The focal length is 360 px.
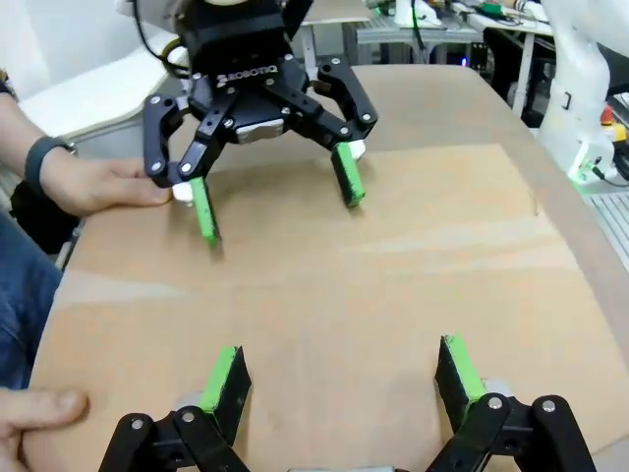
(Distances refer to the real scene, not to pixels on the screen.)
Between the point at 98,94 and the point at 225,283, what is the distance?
89.7 cm

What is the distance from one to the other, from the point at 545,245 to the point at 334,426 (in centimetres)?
16.8

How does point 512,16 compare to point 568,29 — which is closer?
point 568,29

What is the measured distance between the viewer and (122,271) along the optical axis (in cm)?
21.2

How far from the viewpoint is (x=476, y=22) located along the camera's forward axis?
4.179ft

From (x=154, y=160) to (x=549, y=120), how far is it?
26.43 inches

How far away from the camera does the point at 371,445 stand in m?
0.134

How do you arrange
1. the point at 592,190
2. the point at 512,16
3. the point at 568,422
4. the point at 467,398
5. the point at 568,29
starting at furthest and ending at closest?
the point at 512,16
the point at 592,190
the point at 568,29
the point at 467,398
the point at 568,422

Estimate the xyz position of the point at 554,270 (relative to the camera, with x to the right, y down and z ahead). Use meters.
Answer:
(0.146, 0.018, 0.182)

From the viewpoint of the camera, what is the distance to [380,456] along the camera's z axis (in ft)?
0.429

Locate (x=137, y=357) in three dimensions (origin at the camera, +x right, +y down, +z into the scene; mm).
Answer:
(-96, 63, 170)

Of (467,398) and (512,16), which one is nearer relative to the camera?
(467,398)

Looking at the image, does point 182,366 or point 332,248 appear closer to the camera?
point 182,366

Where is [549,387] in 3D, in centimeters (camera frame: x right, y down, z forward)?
(11.7, 7.3, 13.9)

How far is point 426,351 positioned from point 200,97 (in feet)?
0.657

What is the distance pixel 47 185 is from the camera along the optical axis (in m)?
0.249

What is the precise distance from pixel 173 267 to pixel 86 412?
0.339ft

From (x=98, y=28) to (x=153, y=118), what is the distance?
179.6 centimetres

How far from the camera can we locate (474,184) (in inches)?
9.44

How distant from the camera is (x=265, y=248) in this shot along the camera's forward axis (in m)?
0.215

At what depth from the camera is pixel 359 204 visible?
0.767 feet

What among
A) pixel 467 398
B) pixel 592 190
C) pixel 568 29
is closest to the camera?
pixel 467 398

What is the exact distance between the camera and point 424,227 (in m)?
0.215
